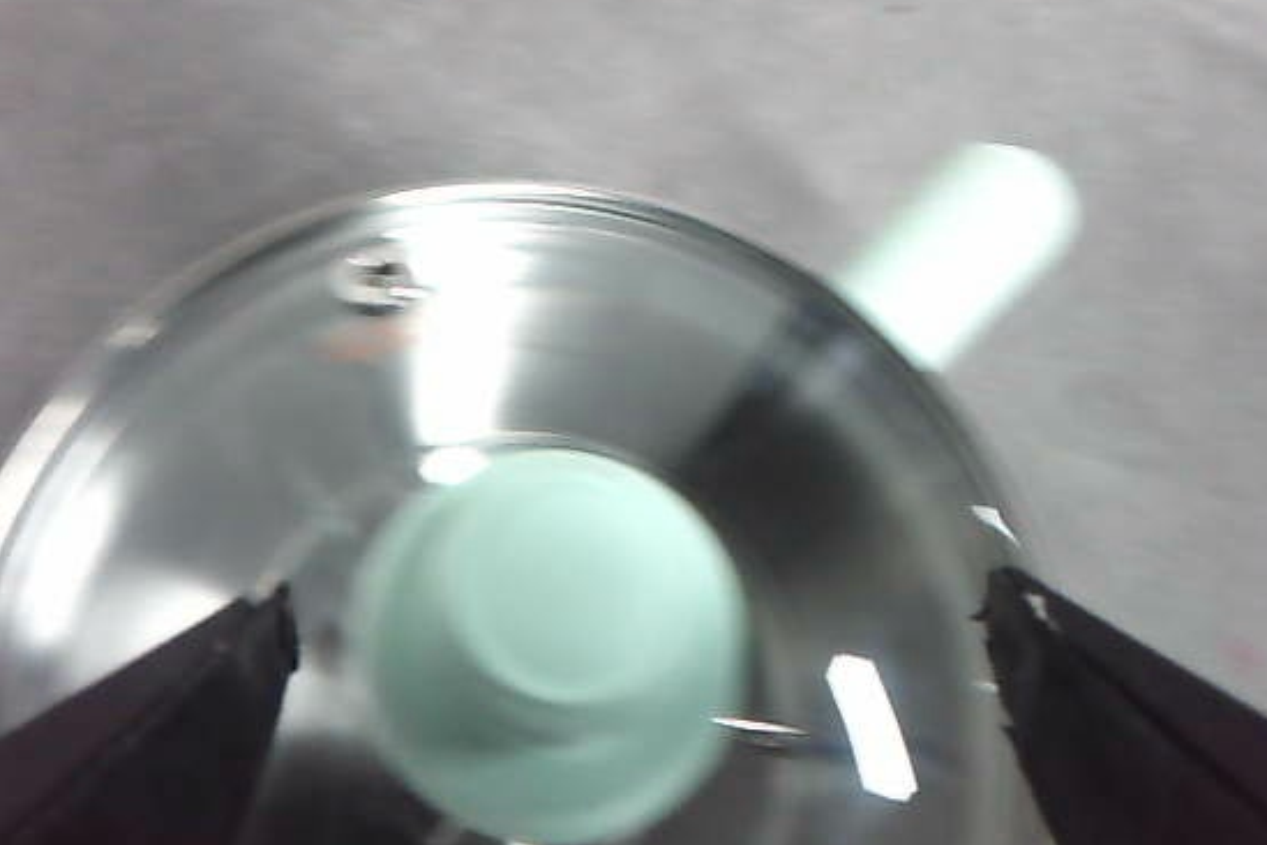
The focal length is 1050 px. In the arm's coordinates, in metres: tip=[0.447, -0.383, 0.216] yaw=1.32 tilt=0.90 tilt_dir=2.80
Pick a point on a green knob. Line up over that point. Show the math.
Green knob: at (550, 638)
Going straight down, the gripper lands at: (651, 606)
Error right in the image ~ -0.012 m
Error up in the image ~ -0.005 m
Image right, in the arm's axes = (cos(yaw), sin(yaw)) = (cos(1.32), sin(1.32)) = (0.248, 0.969)
Image up, in the arm's axes = (-sin(yaw), cos(yaw)) = (-0.969, 0.248)
Move = error right * image right + error up * image up = -0.012 * (0.248, 0.969) + (-0.005) * (-0.969, 0.248) = (0.002, -0.013) m
New position = tip + move = (0.447, -0.383) + (0.002, -0.013) = (0.449, -0.396) m
Length of the move = sqrt(0.002**2 + (-0.013)**2) = 0.013 m
Lined up to begin with (within 0.02 m)? 0.013 < 0.02, so yes
